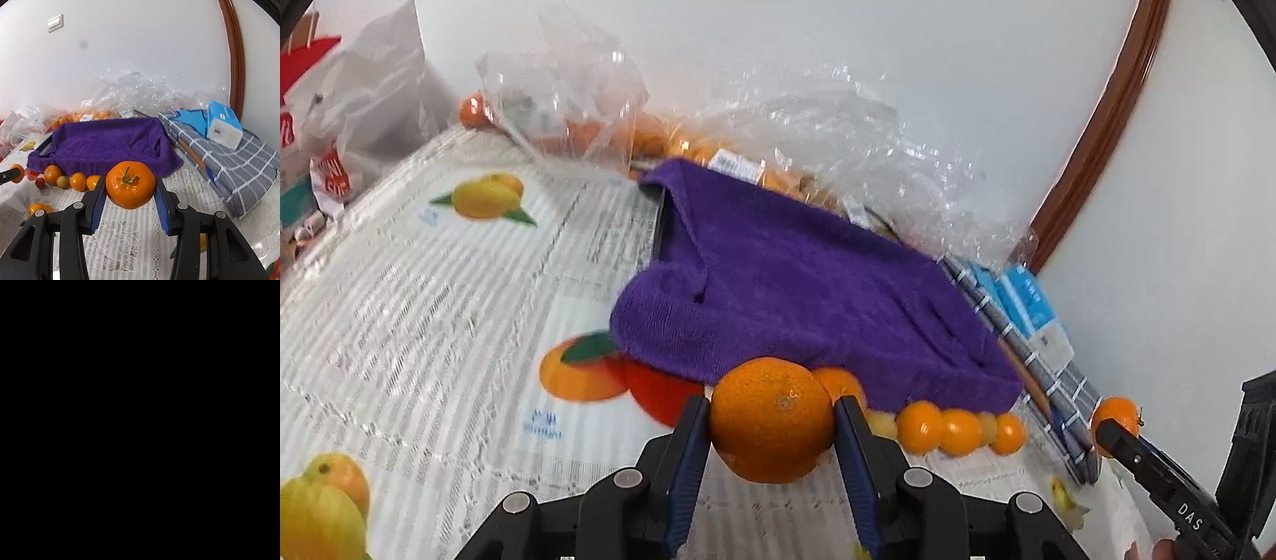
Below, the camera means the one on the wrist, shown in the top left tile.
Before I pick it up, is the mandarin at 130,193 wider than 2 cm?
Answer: yes
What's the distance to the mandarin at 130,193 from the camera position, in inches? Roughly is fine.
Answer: about 4 in
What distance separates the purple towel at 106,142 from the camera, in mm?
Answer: about 350 mm
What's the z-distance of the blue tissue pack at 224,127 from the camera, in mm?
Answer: about 238 mm
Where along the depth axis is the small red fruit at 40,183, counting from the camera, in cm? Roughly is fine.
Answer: about 22 cm
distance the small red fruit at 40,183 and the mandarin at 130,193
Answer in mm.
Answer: about 228 mm
